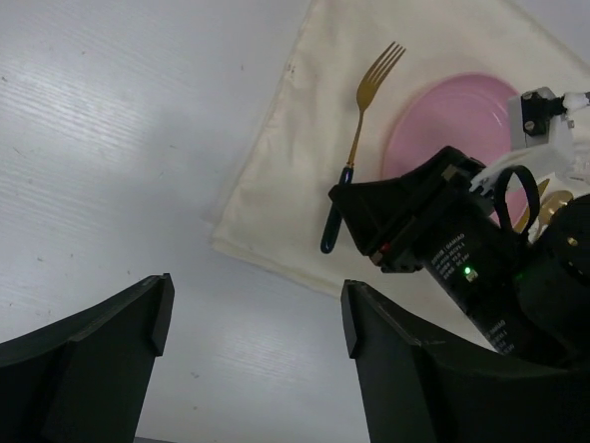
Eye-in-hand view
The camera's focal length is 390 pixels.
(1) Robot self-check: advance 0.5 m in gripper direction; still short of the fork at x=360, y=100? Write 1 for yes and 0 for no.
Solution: 0
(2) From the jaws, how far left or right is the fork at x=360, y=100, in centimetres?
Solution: 9.3 cm to the right, more or less.
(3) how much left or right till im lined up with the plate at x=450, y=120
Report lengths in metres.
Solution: About 0.197 m to the right.
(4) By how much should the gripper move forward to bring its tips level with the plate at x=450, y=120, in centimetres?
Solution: About 28.8 cm, forward only.
